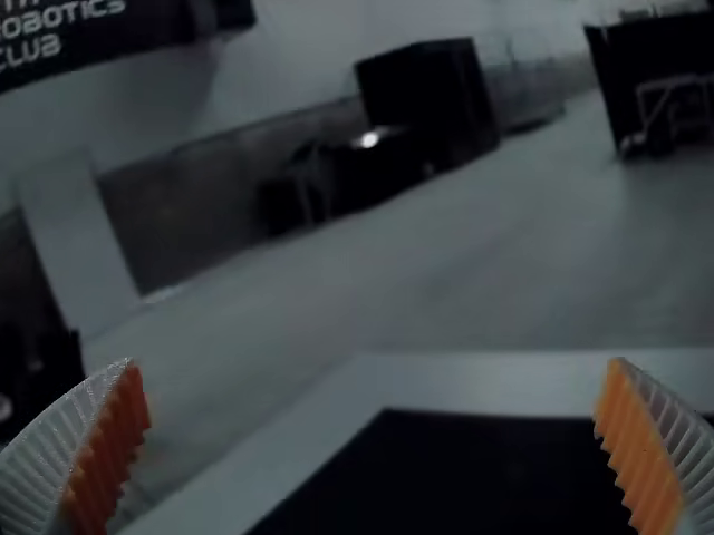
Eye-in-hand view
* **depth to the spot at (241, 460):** 112.3 cm
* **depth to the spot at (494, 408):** 107.1 cm
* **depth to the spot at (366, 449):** 104.8 cm
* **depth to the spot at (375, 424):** 113.6 cm
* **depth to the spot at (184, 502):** 100.6 cm
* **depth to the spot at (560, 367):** 114.4 cm
